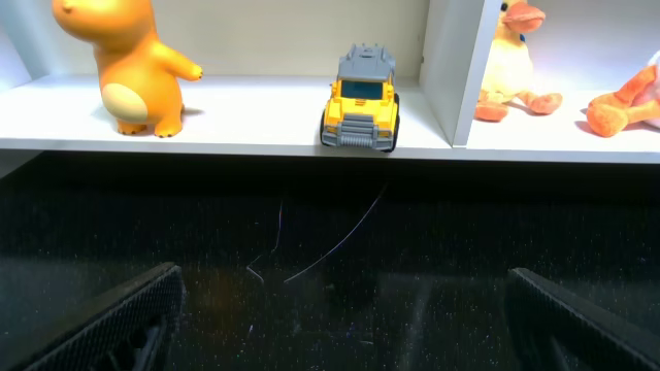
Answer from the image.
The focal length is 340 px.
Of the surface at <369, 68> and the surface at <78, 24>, the surface at <369, 68> is lower.
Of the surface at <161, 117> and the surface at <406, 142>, the surface at <161, 117> is higher.
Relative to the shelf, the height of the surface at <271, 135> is 0 mm.
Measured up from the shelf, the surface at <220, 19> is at 70 mm.
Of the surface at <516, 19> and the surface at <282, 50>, the surface at <516, 19> is higher.
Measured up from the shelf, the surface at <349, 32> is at 55 mm.
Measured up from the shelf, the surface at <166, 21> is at 67 mm.
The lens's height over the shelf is 146 mm.
